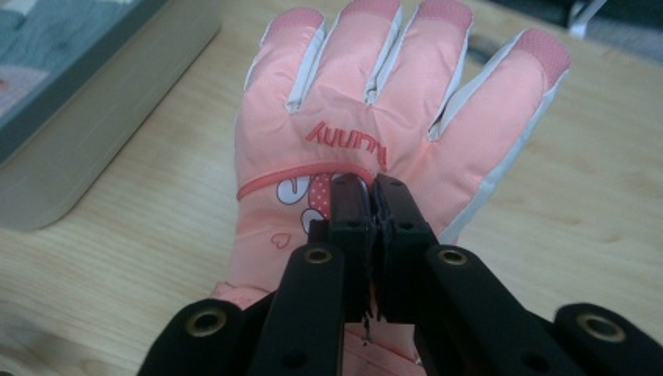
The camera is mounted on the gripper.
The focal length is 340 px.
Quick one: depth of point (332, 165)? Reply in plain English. Measured from the camera, point (332, 165) is 12.5cm away.
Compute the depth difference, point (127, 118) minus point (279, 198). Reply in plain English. Point (127, 118) is more remote from the camera than point (279, 198) by 12.0cm.
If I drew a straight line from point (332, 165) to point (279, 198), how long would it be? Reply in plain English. The vector from point (332, 165) to point (279, 198) has a length of 2.3cm.
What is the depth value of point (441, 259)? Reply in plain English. Seen from the camera, point (441, 259) lies at a depth of 7.1cm.
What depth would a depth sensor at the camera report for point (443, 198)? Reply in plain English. From where the picture was taken, point (443, 198) is about 12.3cm away.
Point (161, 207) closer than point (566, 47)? Yes
